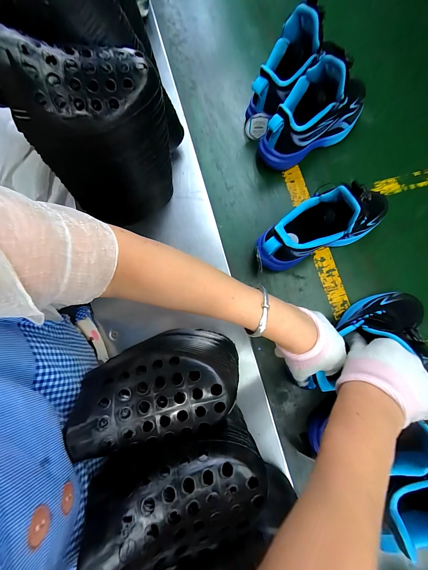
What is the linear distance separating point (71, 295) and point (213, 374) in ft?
0.458

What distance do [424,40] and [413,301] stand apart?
1.830 feet

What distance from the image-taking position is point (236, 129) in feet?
1.573

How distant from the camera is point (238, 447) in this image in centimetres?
21.0

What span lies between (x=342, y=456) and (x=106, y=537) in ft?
0.595

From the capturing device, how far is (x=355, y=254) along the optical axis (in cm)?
43.2

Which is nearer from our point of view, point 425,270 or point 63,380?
point 63,380

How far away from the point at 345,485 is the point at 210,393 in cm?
11.8

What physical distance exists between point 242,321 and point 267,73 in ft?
1.313

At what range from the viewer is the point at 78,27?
9.54 inches

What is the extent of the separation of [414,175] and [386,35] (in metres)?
0.298

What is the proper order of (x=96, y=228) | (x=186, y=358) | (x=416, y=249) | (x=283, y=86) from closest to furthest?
(x=96, y=228), (x=186, y=358), (x=283, y=86), (x=416, y=249)

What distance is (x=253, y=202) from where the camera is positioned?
0.462 metres

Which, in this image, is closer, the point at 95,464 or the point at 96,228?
the point at 96,228

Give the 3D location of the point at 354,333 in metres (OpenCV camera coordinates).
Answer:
(0.187, 0.065, 0.316)

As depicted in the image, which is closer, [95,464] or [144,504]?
[144,504]

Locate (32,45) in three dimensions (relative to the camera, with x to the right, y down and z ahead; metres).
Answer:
(-0.163, -0.216, 0.212)

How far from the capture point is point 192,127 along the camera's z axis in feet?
1.633

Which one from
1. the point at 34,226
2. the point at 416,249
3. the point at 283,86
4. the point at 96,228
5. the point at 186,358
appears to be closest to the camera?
the point at 34,226

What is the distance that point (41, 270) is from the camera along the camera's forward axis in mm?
169

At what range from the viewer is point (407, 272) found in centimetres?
42.5

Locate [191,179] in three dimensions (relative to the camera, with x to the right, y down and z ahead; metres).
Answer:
(-0.041, -0.197, 0.441)

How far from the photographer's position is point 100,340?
366mm
